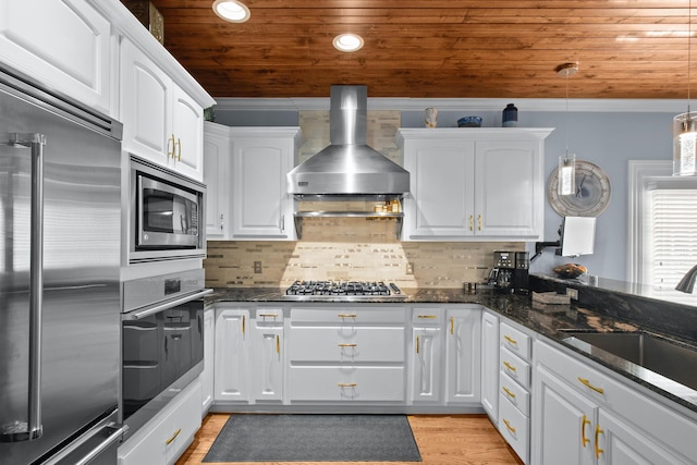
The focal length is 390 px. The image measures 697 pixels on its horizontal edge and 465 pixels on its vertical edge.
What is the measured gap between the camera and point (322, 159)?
10.1 feet

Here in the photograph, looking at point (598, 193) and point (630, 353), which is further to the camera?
point (598, 193)

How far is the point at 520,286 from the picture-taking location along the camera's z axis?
3191 millimetres

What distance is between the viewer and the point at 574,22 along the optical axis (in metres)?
2.26

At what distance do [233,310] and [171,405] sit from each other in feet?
3.24

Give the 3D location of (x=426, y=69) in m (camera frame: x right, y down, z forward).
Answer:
(0.57, -1.20, 2.88)

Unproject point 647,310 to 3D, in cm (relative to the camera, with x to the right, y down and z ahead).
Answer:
(157, 41, 205)

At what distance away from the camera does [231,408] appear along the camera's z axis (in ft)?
9.59

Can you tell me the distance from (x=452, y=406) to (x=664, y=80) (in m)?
3.06

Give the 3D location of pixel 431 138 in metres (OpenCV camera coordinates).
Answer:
(0.68, -0.77, 3.21)

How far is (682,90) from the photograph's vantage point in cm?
335

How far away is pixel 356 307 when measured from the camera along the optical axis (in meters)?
2.88

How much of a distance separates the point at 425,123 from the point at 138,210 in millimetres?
2630

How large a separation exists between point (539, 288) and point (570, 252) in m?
0.62

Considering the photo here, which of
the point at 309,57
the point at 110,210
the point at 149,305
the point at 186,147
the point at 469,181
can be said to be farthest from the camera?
the point at 469,181

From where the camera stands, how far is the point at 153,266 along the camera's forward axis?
5.72 feet

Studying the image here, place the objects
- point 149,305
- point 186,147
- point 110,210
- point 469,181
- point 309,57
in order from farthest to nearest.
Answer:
point 469,181 > point 309,57 > point 186,147 > point 149,305 > point 110,210

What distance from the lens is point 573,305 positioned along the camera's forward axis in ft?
8.70

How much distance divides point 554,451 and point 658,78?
2.97 meters

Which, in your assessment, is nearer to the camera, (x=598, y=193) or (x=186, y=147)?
(x=186, y=147)

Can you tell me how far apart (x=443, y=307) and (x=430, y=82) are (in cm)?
178

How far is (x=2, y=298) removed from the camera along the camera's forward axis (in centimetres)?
90

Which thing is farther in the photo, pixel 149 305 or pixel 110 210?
pixel 149 305
